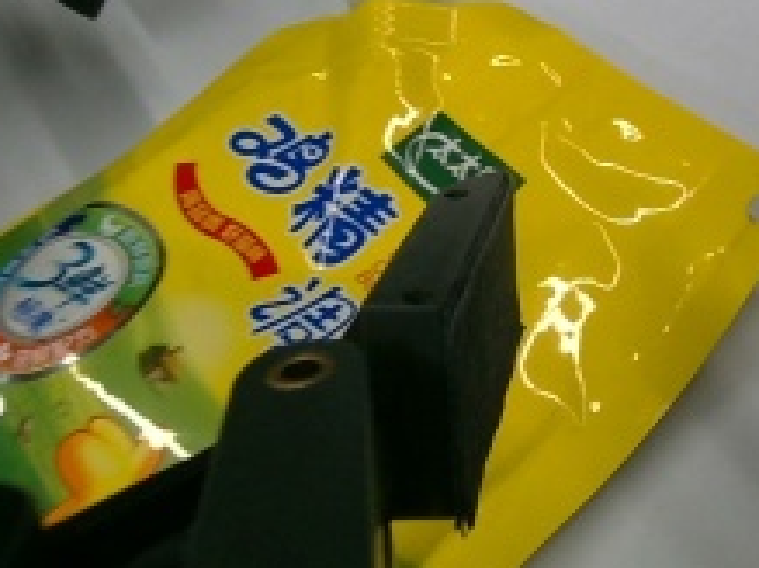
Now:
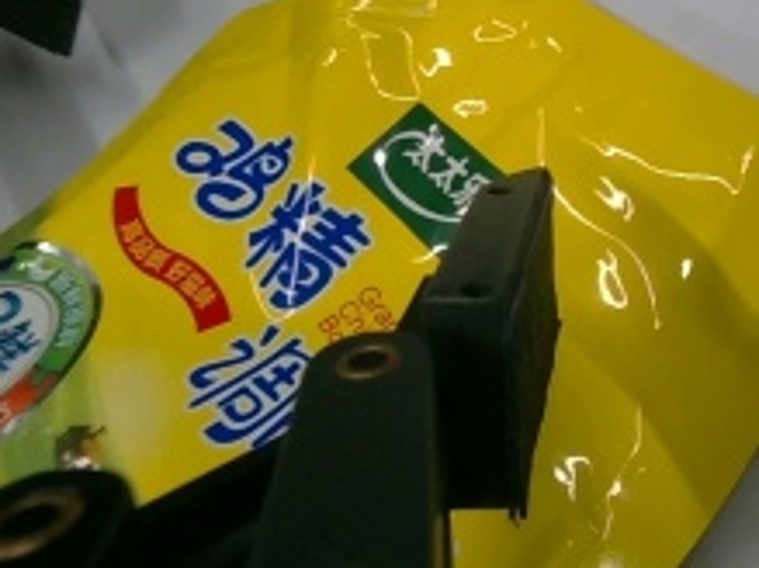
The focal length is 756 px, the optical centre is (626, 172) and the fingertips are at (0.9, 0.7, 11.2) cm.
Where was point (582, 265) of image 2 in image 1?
[570, 240]
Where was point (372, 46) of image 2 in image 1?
[402, 65]
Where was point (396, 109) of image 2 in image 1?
[422, 114]
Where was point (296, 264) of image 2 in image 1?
[334, 231]
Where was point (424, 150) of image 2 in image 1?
[443, 148]
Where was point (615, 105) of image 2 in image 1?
[597, 123]
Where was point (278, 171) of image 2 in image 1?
[319, 157]
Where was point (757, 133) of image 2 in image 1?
[709, 151]
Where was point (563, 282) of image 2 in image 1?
[532, 275]
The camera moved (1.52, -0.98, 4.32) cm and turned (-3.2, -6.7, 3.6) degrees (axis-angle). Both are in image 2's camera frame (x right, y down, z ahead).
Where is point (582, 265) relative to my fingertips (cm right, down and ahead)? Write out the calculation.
In image 1: (570, 240)
Lens distortion: small
Without the rotation = (570, 240) rotated by (3.2, 6.7, -3.6) degrees = (662, 198)
Parallax in x = 662 - 582 = 80 px
Pixels from centre = 662 - 626 = 36 px
Depth = (focal length * move right - pixels from centre * move ahead) / parallax = (756 * 1.52 - 36 * 4.32) / 80 = (1149.12 - 155.52) / 80 = 993.6 / 80 = 12.4 cm
Right of the camera = (x - centre x) * depth / focal length = (582 - 626) * 12.4 / 756 = -0.7 cm
Down from the camera = (y - centre y) * depth / focal length = (265 - 172) * 12.4 / 756 = 1.5 cm
From the fingertips = (right, down, depth) - fingertips = (-0.7, 1.5, 12.4) - (0.9, 0.7, 11.2) = (-1.6, 0.8, 1.2) cm
Would the fingertips close on that exact spot? maybe
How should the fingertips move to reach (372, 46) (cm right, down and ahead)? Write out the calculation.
In image 1: (402, 65)
Lens distortion: small
Without the rotation = (402, 65) rotated by (3.2, 6.7, -3.6) degrees = (486, 36)
Parallax in x = 486 - 372 = 114 px
Pixels from centre = 486 - 626 = -140 px
Depth = (focal length * move right - pixels from centre * move ahead) / parallax = (756 * 1.52 - (-140) * 4.32) / 114 = (1149.12 - (-604.8)) / 114 = 1753.92 / 114 = 15.4 cm
Right of the camera = (x - centre x) * depth / focal length = (372 - 626) * 15.4 / 756 = -5.2 cm
Down from the camera = (y - centre y) * depth / focal length = (46 - 172) * 15.4 / 756 = -2.6 cm
From the fingertips = (right, down, depth) - fingertips = (-5.2, -2.6, 15.4) - (0.9, 0.7, 11.2) = (-6.1, -3.3, 4.2) cm
Would the fingertips close on that exact spot? no
